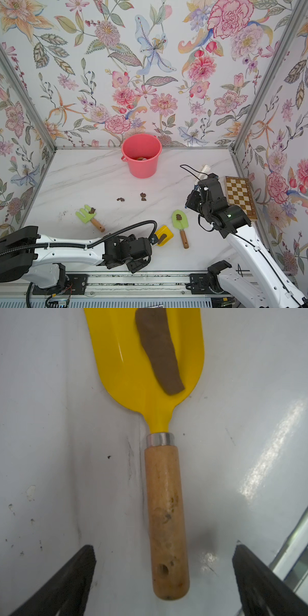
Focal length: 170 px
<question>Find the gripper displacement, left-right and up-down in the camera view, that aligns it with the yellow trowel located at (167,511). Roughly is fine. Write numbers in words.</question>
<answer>right: one millimetre, up: nineteen millimetres</answer>
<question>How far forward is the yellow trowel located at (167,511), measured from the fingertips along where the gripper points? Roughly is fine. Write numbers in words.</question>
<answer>twelve millimetres</answer>
